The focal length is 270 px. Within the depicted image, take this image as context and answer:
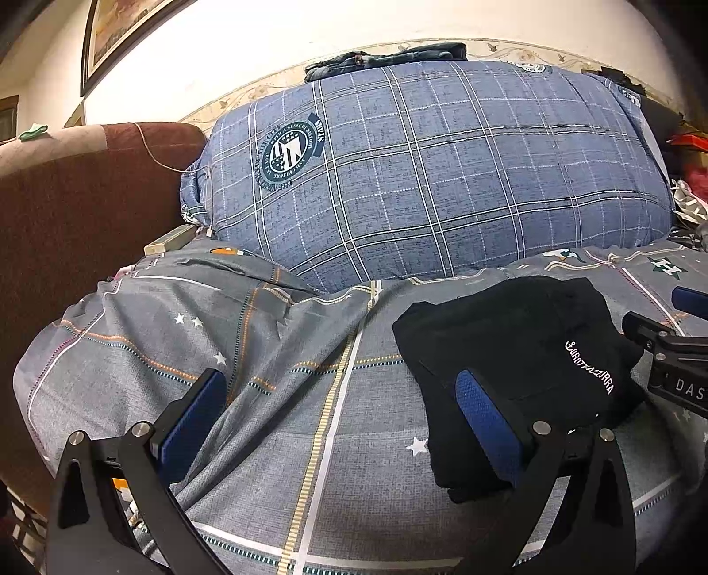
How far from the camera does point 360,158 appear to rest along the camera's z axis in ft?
1.47

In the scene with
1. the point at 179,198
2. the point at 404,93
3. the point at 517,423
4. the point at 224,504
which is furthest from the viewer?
the point at 179,198

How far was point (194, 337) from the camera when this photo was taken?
0.961ft

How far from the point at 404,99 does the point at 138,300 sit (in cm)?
56.2

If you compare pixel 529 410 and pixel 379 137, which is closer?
pixel 529 410

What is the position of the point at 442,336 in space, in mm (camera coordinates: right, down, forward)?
(81, 37, 207)

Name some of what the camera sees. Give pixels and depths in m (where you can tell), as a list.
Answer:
- big blue plaid pillow [421,168]: 0.429 m
- black pants [518,354]: 0.161 m
- brown headboard [80,199]
- grey bedsheet [275,354]: 0.317 m

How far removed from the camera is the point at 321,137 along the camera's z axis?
0.46 m

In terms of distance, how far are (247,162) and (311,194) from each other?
0.537 feet

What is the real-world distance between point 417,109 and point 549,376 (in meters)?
0.48

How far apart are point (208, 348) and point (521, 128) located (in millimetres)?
641

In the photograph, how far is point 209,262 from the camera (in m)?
0.42

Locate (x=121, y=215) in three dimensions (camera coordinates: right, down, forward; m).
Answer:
(-0.473, -0.162, 0.432)

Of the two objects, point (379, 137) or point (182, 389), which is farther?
point (379, 137)

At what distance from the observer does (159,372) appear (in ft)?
0.76

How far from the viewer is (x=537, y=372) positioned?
0.15 metres

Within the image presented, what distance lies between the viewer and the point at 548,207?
386 mm

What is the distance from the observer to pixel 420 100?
0.41 metres
